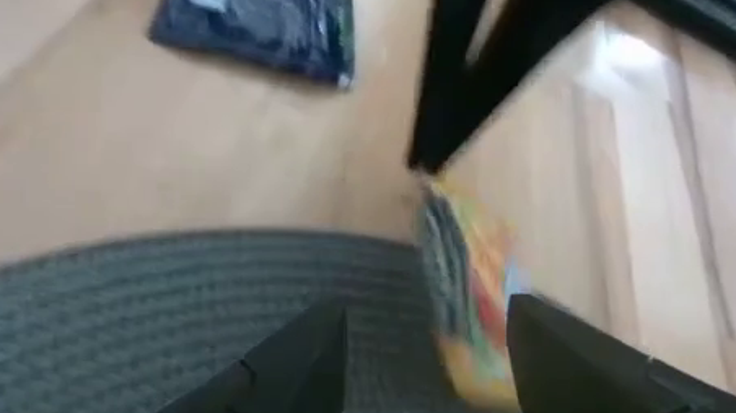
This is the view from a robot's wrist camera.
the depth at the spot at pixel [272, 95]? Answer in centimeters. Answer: 19.6 cm.
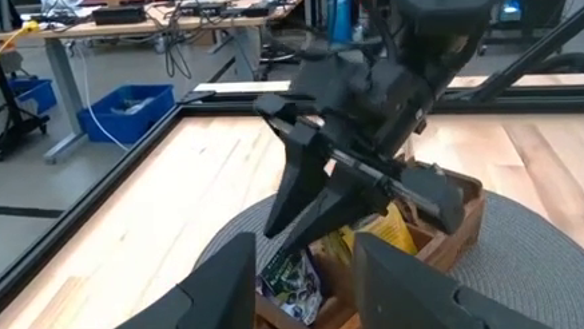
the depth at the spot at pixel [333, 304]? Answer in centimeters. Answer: 36.3 cm.
